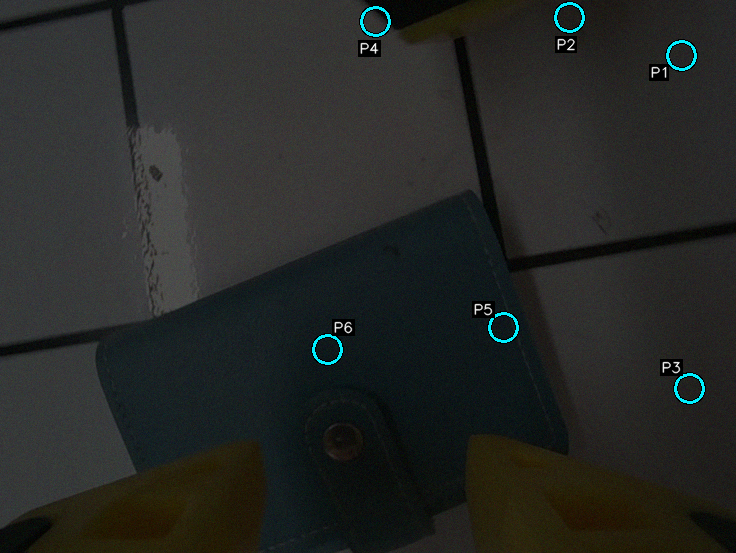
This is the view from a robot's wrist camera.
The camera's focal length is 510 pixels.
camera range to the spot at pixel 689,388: 14 centimetres
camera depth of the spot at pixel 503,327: 13 centimetres
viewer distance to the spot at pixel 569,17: 15 centimetres
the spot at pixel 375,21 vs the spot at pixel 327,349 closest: the spot at pixel 327,349
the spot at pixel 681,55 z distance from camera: 14 centimetres
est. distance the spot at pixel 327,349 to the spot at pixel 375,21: 10 centimetres
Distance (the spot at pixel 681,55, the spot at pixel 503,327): 10 centimetres
